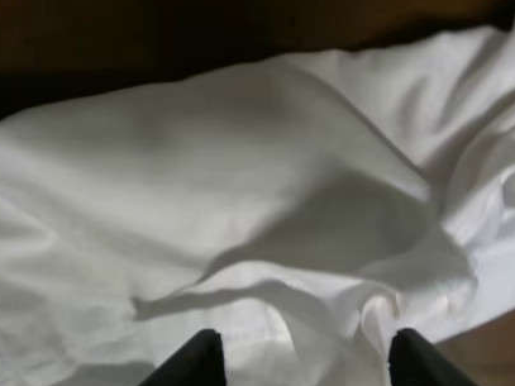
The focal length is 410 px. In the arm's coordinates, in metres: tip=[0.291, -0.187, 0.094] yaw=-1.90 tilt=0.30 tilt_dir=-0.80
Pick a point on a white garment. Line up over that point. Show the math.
White garment: pixel (309, 201)
Where the gripper would land: (281, 256)
Offset right in the image ≈ 0.013 m
Offset up in the image ≈ 0.021 m
Image right, in the arm's axes = (cos(yaw), sin(yaw)) = (cos(-1.90), sin(-1.90)) = (-0.323, -0.946)
Image up, in the arm's axes = (-sin(yaw), cos(yaw)) = (0.946, -0.323)
Move = offset right * image right + offset up * image up = 0.013 * (-0.323, -0.946) + 0.021 * (0.946, -0.323) = (0.016, -0.019) m
Target = tip + move = (0.291, -0.187) + (0.016, -0.019) = (0.307, -0.206) m
Length of the move = sqrt(0.016^2 + (-0.019)^2) = 0.025 m
Lined up already (within 0.02 m)? 0.025 >= 0.02, so no
